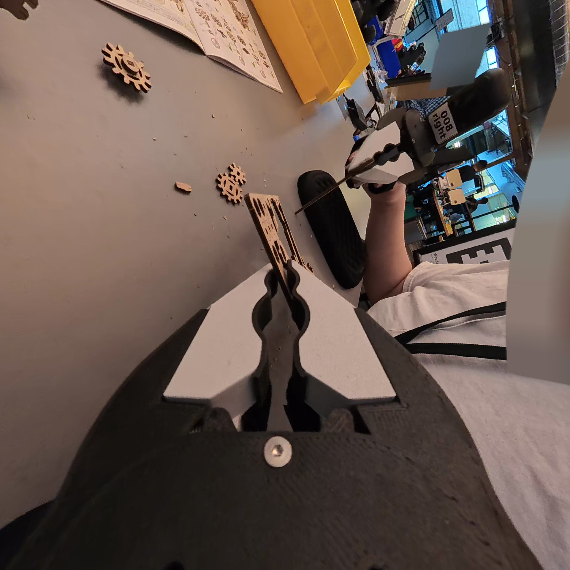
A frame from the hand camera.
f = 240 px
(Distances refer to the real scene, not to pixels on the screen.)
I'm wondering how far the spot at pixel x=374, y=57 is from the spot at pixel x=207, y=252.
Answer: Between the spot at pixel x=207, y=252 and the spot at pixel x=374, y=57, the distance is 7.3 feet.
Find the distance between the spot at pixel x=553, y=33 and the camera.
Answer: The depth of the spot at pixel x=553, y=33 is 12.0 feet.
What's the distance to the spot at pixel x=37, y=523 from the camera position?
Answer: The distance between the lens and the spot at pixel x=37, y=523 is 0.3 feet.
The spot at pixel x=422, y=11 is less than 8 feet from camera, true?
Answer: no
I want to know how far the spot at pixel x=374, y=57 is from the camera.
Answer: The spot at pixel x=374, y=57 has a depth from the camera of 5.4 feet.
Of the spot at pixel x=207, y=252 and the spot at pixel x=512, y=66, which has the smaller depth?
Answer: Of the spot at pixel x=207, y=252 and the spot at pixel x=512, y=66, nearest the camera position is the spot at pixel x=207, y=252.
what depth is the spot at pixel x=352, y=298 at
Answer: Seen from the camera, the spot at pixel x=352, y=298 lies at a depth of 1.2 feet.
